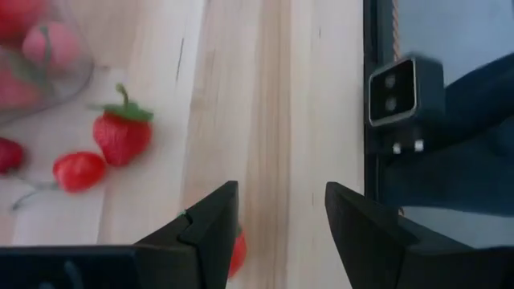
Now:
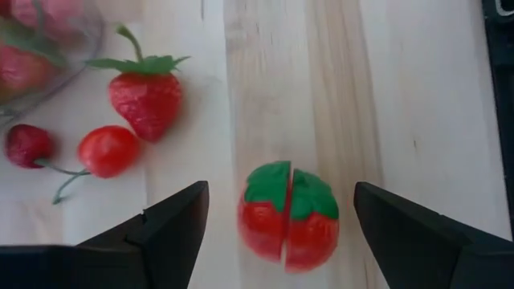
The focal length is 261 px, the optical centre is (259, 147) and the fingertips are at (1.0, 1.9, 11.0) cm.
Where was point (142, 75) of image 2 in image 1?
[125, 119]
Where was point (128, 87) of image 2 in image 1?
[112, 126]
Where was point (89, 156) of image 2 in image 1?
[62, 173]
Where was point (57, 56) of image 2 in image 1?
[48, 86]
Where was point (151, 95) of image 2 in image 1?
[128, 135]
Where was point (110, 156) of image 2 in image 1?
[80, 175]
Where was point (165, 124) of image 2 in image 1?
[132, 157]
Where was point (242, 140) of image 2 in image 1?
[190, 177]
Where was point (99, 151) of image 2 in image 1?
[72, 170]
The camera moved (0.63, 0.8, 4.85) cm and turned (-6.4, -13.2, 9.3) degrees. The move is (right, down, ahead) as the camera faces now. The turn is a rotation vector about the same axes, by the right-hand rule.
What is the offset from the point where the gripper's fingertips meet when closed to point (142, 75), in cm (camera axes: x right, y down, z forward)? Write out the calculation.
Same point in image 1: (125, 119)
Lens distortion: small
Corrected for the turn = (125, 119) rotated by (6.4, 13.2, -9.3) degrees = (188, 109)
Disparity in x = 188 - 142 = 46 px
Pixels from centre = 188 - 259 = -71 px
Depth = (focal length * move right - pixels from centre * move ahead) / disparity = (261 * 0.63 - (-71) * 4.85) / 46 = (164.43 - (-344.35)) / 46 = 508.78 / 46 = 11.1 cm
Right of the camera = (x - centre x) * depth / focal length = (142 - 259) * 11.1 / 261 = -5.0 cm
Down from the camera = (y - centre y) * depth / focal length = (75 - 147) * 11.1 / 261 = -3.1 cm
Offset = (right, down, depth) - fingertips = (-5.0, -3.1, 11.1) - (1.0, 1.9, 11.0) = (-6.0, -5.0, 0.1) cm
Between the fingers? no
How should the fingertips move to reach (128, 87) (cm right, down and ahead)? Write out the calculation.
Same point in image 1: (112, 126)
Lens distortion: small
Corrected for the turn = (112, 126) rotated by (6.4, 13.2, -9.3) degrees = (179, 117)
Disparity in x = 179 - 128 = 51 px
Pixels from centre = 179 - 259 = -80 px
Depth = (focal length * move right - pixels from centre * move ahead) / disparity = (261 * 0.63 - (-80) * 4.85) / 51 = (164.43 - (-388)) / 51 = 552.43 / 51 = 10.8 cm
Right of the camera = (x - centre x) * depth / focal length = (128 - 259) * 10.8 / 261 = -5.4 cm
Down from the camera = (y - centre y) * depth / focal length = (87 - 147) * 10.8 / 261 = -2.5 cm
Offset = (right, down, depth) - fingertips = (-5.4, -2.5, 10.8) - (1.0, 1.9, 11.0) = (-6.4, -4.4, -0.2) cm
Between the fingers? no
